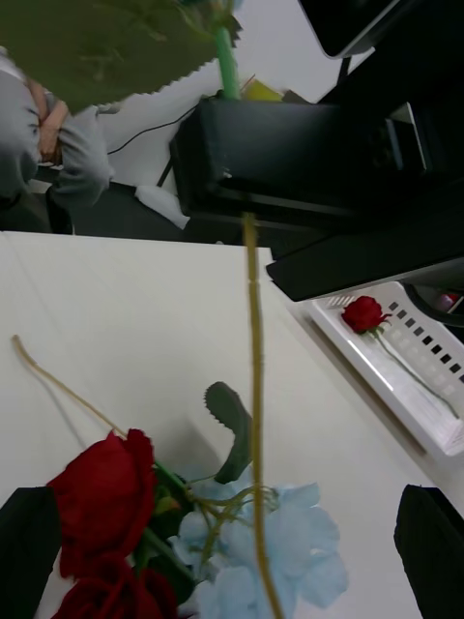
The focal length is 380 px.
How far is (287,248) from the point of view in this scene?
0.492 ft

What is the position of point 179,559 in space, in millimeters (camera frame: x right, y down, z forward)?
(-33, 162, 244)

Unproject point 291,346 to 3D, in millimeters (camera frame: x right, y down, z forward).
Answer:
(98, 59, 609)

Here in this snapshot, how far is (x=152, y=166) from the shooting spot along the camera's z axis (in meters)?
2.327

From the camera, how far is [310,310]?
2.242ft

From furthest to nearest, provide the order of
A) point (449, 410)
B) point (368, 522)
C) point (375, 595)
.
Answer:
point (449, 410)
point (368, 522)
point (375, 595)

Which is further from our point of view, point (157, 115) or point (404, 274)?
point (157, 115)

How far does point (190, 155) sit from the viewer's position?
8.4cm

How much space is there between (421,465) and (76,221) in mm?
1763

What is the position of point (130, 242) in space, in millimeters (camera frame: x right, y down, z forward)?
(-149, -102, 571)

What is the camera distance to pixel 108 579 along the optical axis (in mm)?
210

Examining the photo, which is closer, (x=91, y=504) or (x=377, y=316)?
(x=91, y=504)

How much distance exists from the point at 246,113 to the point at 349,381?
60.2 centimetres

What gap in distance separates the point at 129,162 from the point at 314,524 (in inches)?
90.26

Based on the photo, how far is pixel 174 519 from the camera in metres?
0.260

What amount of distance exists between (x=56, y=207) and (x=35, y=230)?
14.4 centimetres

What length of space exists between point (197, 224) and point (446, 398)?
208.4cm

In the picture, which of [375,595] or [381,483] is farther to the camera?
[381,483]

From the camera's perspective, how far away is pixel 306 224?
0.106 m

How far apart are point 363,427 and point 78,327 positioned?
1.378 feet

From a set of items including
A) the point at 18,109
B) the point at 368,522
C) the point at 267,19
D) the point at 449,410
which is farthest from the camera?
the point at 267,19

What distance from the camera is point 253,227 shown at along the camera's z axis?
3.98 inches

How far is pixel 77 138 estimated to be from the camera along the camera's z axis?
121.6cm
